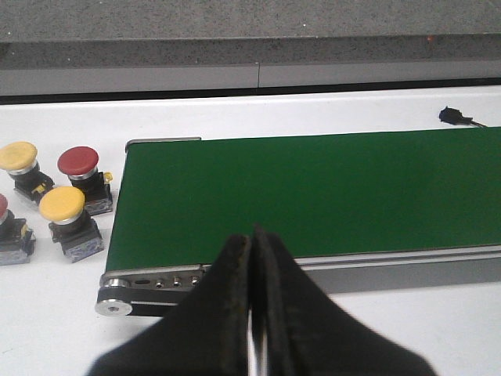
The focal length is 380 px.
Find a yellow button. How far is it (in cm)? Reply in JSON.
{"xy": [18, 156], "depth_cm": 38.2}
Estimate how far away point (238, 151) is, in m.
0.402
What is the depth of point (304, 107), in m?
0.568
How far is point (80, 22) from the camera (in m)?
0.524
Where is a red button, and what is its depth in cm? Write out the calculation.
Pixel: (77, 160)
Edge pixels: (58, 160), (97, 160)
Size in the image = 97 - 58 = 39 px
Actual size: about 3.7 cm
Distance = focal length * actual size / size in the image = 380 * 3.7 / 39 = 36.1 cm
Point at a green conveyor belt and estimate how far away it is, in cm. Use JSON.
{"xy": [418, 189], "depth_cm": 37.0}
